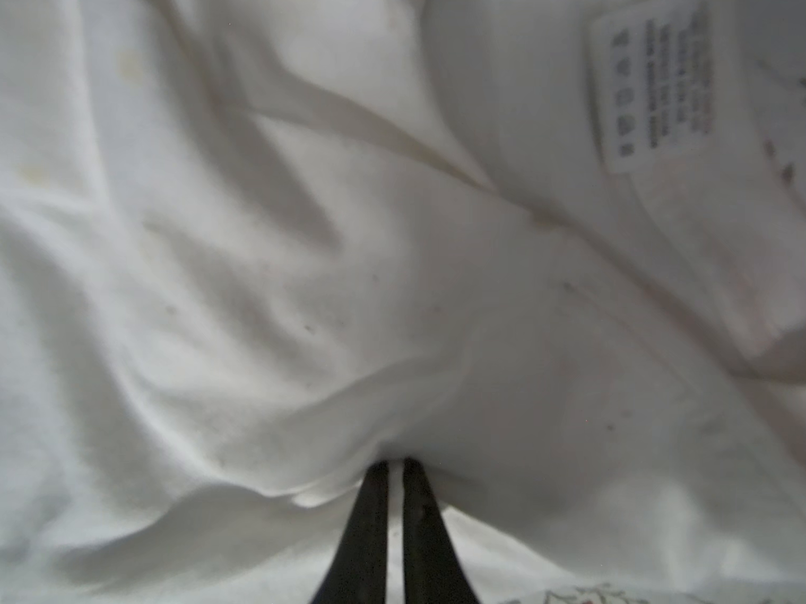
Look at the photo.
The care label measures 2.4 cm across.
